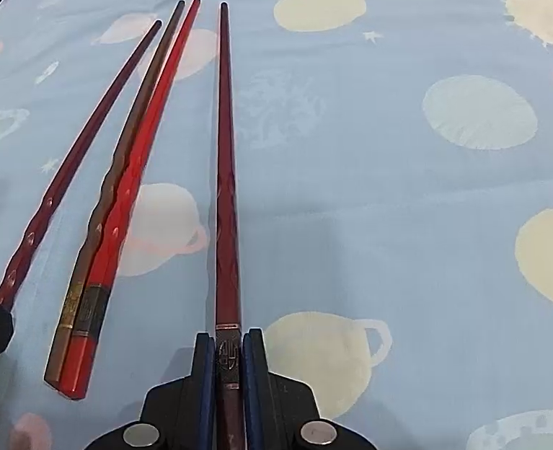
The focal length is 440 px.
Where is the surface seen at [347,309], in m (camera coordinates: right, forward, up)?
(0.021, 0.131, -0.025)

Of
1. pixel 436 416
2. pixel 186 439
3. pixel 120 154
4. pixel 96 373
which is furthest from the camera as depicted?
pixel 120 154

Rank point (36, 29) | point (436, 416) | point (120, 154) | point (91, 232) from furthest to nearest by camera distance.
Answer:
1. point (36, 29)
2. point (120, 154)
3. point (91, 232)
4. point (436, 416)

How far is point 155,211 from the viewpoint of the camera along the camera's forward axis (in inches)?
6.49

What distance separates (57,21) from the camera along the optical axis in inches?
11.72

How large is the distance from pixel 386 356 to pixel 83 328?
9.6 centimetres

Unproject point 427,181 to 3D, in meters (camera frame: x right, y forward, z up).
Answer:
(0.054, 0.152, 0.015)

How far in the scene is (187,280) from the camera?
14.5 cm

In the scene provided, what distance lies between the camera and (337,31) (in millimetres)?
212

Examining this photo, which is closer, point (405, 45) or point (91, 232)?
point (91, 232)

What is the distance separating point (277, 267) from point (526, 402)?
88 millimetres

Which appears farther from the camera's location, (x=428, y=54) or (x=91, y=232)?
(x=428, y=54)

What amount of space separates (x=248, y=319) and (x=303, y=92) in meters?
0.104

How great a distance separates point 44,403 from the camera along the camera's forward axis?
0.413 feet

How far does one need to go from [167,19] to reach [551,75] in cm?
22.0

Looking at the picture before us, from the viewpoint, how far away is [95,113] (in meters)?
0.206

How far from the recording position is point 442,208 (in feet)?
0.474

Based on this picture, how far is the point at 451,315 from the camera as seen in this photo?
0.405 ft

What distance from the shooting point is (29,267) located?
16.0 cm

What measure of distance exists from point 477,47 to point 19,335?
0.236m

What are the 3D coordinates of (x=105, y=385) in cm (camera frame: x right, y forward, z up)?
(-5.3, 12.7, -5.1)

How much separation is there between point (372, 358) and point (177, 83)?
0.159 metres

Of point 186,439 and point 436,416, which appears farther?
point 436,416
